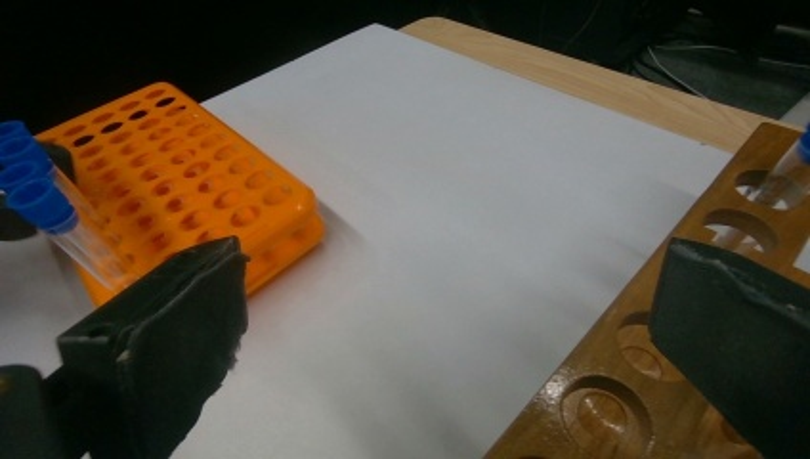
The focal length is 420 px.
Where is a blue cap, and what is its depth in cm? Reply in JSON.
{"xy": [37, 201], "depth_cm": 15.6}
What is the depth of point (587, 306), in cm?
22.9
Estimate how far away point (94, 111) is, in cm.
34.8
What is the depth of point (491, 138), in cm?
34.2
